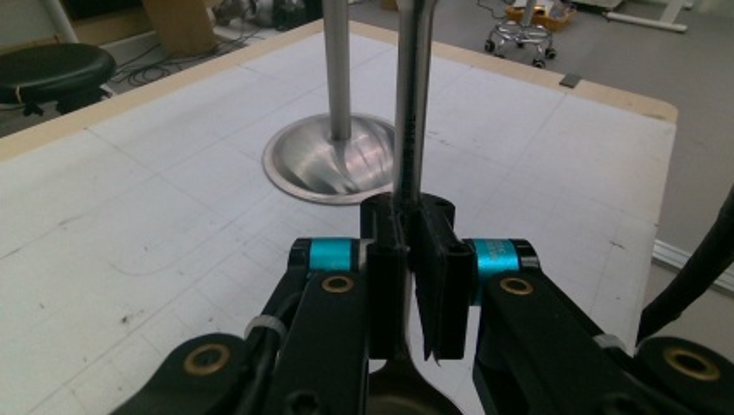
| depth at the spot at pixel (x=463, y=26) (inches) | 99.3 |
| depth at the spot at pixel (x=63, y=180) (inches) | 12.8 |
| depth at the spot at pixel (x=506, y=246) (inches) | 3.2 |
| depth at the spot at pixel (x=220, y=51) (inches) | 83.4 |
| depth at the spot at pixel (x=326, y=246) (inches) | 3.3 |
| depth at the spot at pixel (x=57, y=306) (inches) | 9.3 |
